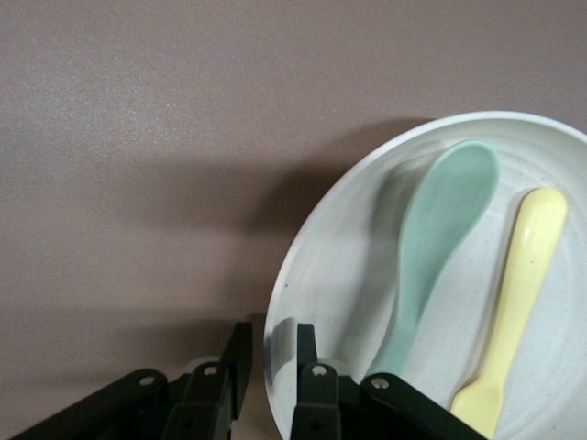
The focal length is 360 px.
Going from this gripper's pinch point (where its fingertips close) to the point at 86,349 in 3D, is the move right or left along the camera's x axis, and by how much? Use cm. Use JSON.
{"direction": "left", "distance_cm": 8.1}

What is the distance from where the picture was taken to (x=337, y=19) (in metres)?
0.151

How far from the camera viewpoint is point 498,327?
184 mm

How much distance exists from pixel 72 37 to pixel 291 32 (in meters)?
0.084

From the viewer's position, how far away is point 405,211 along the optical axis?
0.515 feet

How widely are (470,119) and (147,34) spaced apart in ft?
0.436

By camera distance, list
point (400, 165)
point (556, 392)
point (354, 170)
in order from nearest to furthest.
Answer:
point (354, 170)
point (400, 165)
point (556, 392)

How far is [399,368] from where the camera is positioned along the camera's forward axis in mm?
164

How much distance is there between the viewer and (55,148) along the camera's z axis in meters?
0.138

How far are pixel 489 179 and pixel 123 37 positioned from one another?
0.161 meters

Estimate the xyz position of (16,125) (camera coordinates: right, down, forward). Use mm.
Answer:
(-107, -38, 135)

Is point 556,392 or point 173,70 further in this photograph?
point 556,392

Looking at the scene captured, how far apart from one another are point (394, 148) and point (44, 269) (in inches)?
5.95

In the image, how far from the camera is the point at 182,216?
0.153 metres

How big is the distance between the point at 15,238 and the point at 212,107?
0.095 metres

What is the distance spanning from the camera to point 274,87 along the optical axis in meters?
0.151

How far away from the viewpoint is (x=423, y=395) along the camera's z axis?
0.105m

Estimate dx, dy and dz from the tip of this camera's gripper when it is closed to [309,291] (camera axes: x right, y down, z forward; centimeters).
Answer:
(1.6, -3.1, 0.0)

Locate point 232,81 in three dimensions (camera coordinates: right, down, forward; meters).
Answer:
(-0.027, -0.059, 0.147)

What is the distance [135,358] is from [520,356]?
20.3 centimetres

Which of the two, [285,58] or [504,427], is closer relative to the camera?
[285,58]

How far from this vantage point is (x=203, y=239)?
156 mm

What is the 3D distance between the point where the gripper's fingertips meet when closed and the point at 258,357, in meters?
0.011

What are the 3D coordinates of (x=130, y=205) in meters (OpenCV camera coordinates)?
(-0.069, -0.008, 0.148)

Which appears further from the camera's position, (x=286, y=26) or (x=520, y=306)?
(x=520, y=306)

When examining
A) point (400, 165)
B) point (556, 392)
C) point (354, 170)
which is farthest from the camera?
point (556, 392)

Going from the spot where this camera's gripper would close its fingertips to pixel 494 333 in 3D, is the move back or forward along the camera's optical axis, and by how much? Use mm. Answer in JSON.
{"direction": "forward", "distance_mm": 21}
